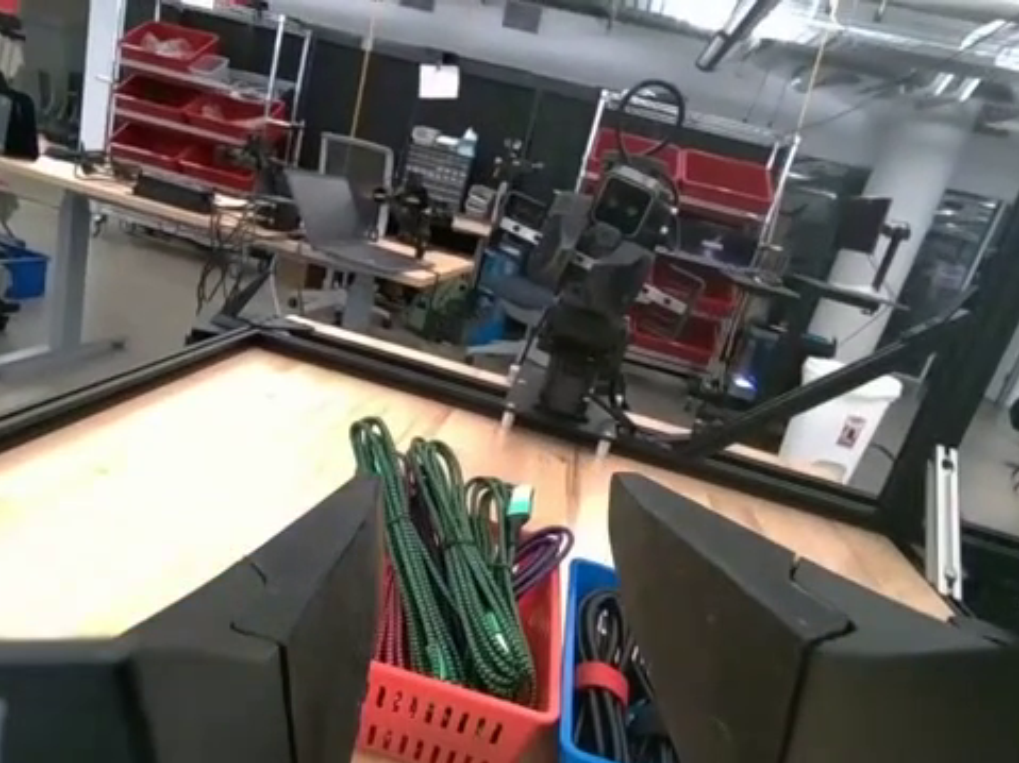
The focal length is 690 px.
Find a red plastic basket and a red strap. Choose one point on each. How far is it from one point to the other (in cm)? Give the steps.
Red plastic basket: pixel (158, 98), depth ≈ 472.4 cm
Red strap: pixel (596, 676), depth ≈ 31.1 cm
Offset in the image plane ≈ 293.1 cm
Depth offset = 472.4 − 31.1 = 441.3 cm
Straight-line distance = √(offset in the image plane² + depth offset²) = √(293.1² + 441.3²) = 529.8 cm
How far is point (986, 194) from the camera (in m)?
4.021
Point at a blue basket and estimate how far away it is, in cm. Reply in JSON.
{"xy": [592, 577], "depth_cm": 38.9}
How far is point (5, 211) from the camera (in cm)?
294.0
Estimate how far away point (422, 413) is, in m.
0.740
